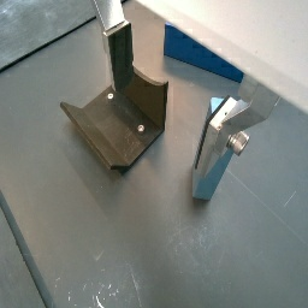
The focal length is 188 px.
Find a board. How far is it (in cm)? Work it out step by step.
Position in the image: (199, 51)
Opposite edges: (165, 38), (233, 81)
Size in pixels = √((233 - 165)² + (81 - 38)²) = 80 px
True size ≈ 14.7 cm
Depth = focal length × true size / size in pixels = 188 × 14.7 / 80 = 34.5 cm
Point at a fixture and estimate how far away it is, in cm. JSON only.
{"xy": [118, 121], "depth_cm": 30.3}
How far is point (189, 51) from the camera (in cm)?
36.2
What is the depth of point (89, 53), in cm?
39.1
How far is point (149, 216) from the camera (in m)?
0.24
